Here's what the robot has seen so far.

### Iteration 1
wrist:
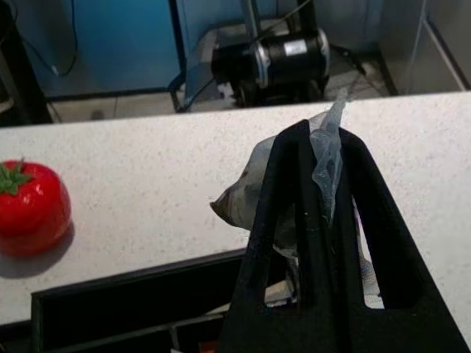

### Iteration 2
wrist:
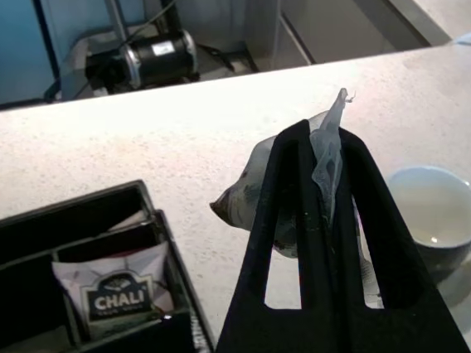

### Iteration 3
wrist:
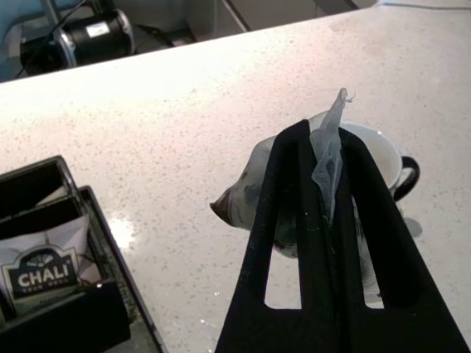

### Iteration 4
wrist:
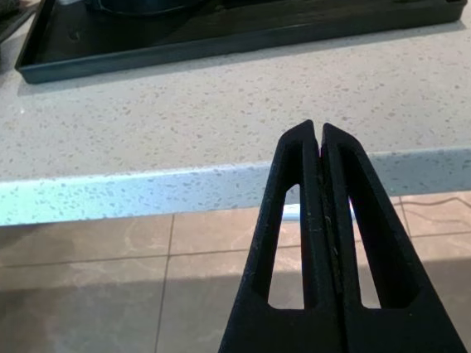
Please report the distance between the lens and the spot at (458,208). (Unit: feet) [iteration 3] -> 1.7
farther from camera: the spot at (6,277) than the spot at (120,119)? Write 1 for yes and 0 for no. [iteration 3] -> 0
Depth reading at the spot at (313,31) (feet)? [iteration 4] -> 1.4
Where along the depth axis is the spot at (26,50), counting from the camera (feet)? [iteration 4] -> 1.4
